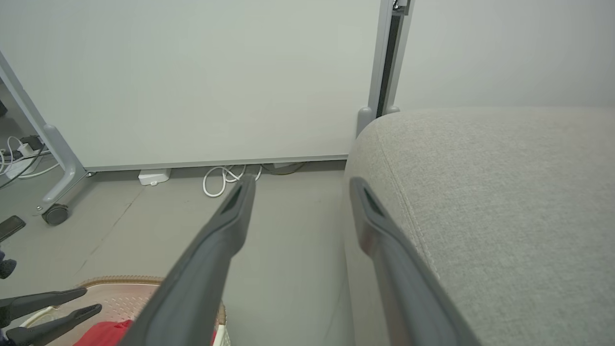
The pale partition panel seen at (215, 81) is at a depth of 61.2 cm.
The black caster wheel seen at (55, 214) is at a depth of 65.9 cm.
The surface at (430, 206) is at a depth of 23.4 cm.
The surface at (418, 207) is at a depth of 24.0 cm.
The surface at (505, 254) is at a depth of 17.8 cm.
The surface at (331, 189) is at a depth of 76.8 cm.
